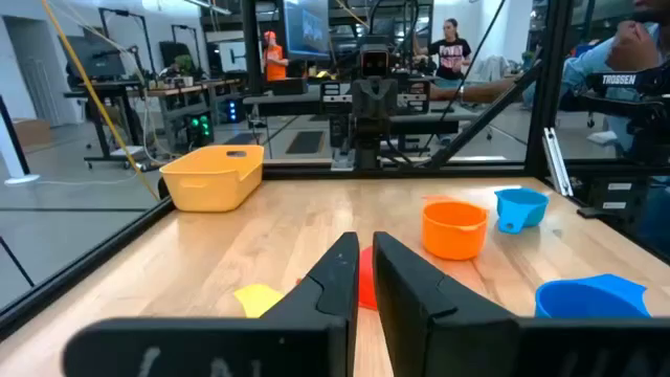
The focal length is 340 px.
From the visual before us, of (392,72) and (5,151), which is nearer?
(392,72)

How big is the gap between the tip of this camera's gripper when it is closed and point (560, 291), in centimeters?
28.0

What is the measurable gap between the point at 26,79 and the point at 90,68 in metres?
2.01

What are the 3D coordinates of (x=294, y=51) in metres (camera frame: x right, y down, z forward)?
(-0.140, -0.457, 1.099)

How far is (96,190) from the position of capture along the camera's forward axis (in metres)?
3.25

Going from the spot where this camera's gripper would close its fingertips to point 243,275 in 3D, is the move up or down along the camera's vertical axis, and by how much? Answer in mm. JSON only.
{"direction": "down", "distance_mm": 84}

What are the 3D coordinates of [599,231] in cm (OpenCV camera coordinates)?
(38.0, 5.8, 48.7)

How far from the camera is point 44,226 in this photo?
8.313 feet

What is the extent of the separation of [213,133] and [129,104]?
1182 mm

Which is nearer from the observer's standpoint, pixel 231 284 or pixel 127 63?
pixel 231 284

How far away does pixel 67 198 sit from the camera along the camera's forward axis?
10.045 feet

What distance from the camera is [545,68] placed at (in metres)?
0.66

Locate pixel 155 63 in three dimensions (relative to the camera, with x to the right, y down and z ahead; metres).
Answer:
(-2.442, -1.726, 4.500)

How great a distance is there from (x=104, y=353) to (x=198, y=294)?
38.7 cm

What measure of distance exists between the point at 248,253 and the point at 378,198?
0.893 feet

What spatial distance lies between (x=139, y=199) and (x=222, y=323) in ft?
11.29

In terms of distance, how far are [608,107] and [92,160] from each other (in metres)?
4.82

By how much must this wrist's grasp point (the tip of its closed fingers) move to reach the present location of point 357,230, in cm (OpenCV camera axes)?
(2.0, 4.0, 41.1)

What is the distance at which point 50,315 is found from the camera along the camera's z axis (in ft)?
1.17

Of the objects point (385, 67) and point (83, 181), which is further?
point (83, 181)

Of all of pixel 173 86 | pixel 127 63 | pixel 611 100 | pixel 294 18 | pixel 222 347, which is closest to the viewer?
pixel 222 347

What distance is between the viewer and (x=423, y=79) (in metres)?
0.57

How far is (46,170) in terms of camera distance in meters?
3.84

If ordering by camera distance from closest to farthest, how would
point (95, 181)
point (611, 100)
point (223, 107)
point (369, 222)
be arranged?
point (369, 222)
point (611, 100)
point (95, 181)
point (223, 107)

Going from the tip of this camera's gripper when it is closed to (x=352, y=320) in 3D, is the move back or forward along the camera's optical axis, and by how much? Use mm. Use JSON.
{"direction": "back", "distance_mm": 44}

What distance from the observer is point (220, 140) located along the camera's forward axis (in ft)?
15.04

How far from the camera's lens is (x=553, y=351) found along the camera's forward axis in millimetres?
36
